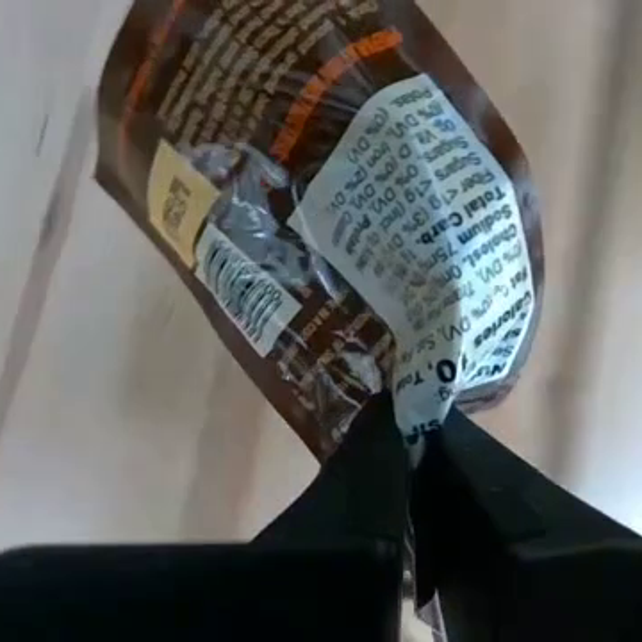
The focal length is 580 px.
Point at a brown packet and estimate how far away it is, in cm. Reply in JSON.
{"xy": [312, 166], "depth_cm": 10.4}
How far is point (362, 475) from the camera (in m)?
0.07
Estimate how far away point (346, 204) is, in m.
0.10
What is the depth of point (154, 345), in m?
0.27
